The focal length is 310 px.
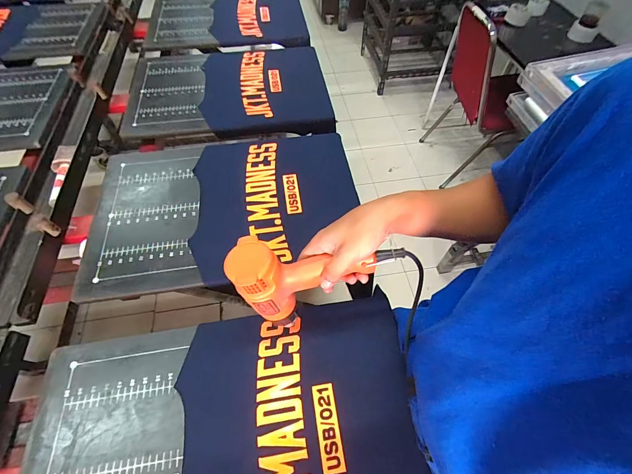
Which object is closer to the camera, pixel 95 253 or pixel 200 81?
pixel 95 253

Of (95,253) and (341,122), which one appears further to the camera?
(341,122)

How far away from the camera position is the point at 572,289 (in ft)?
0.713

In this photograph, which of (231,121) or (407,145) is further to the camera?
(407,145)

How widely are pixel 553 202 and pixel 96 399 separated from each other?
0.670 meters

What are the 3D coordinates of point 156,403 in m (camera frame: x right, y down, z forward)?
(-0.255, 0.267, 0.501)

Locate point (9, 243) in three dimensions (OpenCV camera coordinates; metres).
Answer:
(-0.668, 0.014, 0.682)

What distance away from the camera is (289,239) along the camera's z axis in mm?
680

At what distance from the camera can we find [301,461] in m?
0.463

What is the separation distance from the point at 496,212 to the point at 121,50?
1367 millimetres

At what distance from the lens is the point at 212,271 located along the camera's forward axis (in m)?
0.631

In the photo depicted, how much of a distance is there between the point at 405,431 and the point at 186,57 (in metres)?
1.279

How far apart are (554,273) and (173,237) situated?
2.201 ft

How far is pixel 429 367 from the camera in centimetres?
34.9

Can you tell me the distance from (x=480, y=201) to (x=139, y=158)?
81.1 centimetres

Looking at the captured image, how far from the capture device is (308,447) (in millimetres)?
473

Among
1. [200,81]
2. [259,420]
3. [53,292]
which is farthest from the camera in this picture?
[200,81]

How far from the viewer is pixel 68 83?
98.9 cm

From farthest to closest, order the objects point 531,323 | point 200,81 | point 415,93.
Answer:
point 415,93 > point 200,81 > point 531,323

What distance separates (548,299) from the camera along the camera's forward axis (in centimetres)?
23.3

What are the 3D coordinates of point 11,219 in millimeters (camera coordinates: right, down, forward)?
(-694, -40, 714)

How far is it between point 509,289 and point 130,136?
97.9 centimetres

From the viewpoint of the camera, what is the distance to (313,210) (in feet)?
2.382
